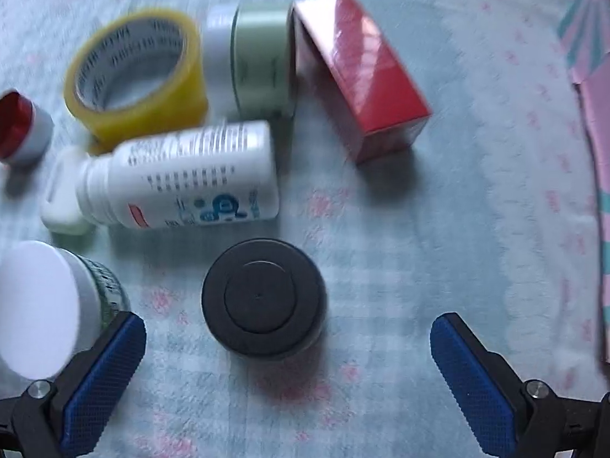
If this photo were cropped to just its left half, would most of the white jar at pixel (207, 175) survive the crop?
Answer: yes
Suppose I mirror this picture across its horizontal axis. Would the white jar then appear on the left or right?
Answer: left
